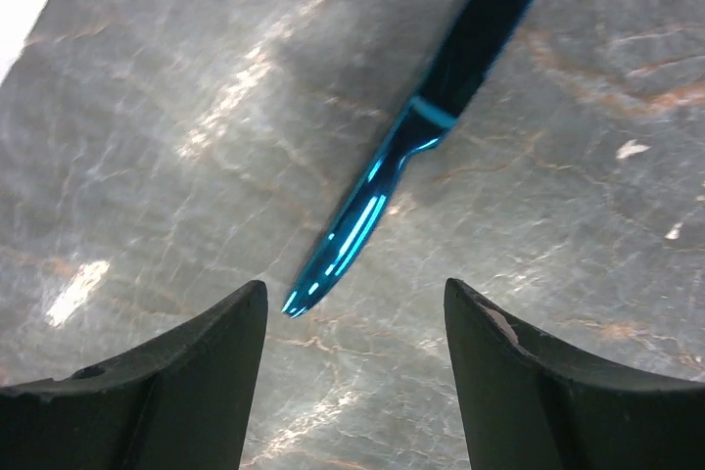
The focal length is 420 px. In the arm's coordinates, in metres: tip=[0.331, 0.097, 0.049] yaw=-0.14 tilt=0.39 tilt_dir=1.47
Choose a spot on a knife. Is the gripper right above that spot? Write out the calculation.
Knife: at (489, 19)
Where the gripper would land: (355, 238)
Gap right in the picture: about 0.046 m
Gap up in the picture: about 0.084 m
Picture right, in the arm's axes = (cos(yaw), sin(yaw)) = (cos(-0.14), sin(-0.14)) = (0.990, -0.140)
Picture up, in the arm's axes = (-sin(yaw), cos(yaw)) = (0.140, 0.990)
Move = gap right * picture right + gap up * picture up = 0.046 * (0.990, -0.140) + 0.084 * (0.140, 0.990) = (0.057, 0.077) m
Goal = tip + move = (0.331, 0.097) + (0.057, 0.077) = (0.388, 0.174) m
Distance to move = sqrt(0.057^2 + 0.077^2) = 0.096 m
Lined up (within 0.02 m)? 0.096 >= 0.02, so no
